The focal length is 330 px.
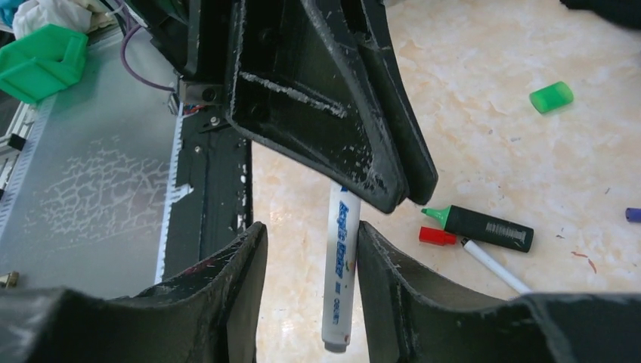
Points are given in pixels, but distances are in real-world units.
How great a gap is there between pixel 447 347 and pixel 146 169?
54.3 centimetres

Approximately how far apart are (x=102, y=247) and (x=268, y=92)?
1.517 feet

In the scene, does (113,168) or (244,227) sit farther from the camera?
(113,168)

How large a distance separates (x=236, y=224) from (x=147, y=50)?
0.494 metres

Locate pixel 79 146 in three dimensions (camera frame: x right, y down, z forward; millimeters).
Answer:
(-447, -69, 599)

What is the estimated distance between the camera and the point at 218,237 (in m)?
0.410

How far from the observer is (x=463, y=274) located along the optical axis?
0.995ft

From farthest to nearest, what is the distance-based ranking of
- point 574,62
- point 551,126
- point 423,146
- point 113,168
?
point 113,168, point 574,62, point 551,126, point 423,146

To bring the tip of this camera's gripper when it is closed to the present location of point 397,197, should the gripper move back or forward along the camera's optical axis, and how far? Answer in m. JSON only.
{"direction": "back", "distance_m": 0.047}

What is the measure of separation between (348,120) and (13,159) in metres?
0.840

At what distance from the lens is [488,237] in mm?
299

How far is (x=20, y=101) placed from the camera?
771 millimetres

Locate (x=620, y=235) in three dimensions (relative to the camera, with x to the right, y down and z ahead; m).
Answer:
(0.257, 0.044, 0.277)

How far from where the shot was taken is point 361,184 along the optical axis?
10.8 cm

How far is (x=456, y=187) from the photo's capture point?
342 millimetres

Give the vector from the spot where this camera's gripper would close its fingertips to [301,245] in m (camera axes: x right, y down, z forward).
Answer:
(-0.017, 0.049, 0.222)

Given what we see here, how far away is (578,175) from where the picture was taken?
1.011 ft

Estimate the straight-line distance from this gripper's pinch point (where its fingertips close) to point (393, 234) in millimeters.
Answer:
212

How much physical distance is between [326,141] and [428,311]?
0.073 metres

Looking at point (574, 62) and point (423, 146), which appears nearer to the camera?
point (423, 146)

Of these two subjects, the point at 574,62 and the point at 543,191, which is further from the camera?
the point at 574,62

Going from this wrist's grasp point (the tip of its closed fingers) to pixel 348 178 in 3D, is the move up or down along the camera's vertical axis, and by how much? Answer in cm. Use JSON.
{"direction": "up", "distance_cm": 2.2}

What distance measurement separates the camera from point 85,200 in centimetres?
52.5

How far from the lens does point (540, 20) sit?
397 millimetres

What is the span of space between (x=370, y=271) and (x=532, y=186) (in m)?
0.284

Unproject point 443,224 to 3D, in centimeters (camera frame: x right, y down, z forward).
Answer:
(11.9, 4.0, 31.6)

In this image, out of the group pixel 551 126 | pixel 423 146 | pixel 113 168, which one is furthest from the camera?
pixel 113 168
